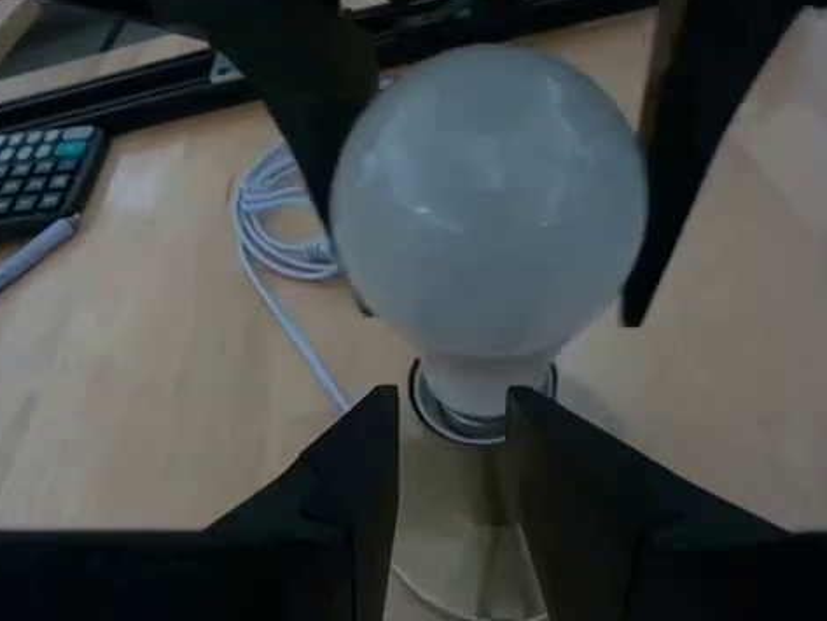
How far is it from the fingertips to the lightbulb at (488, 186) (inches)? Round it. Digits only.
2

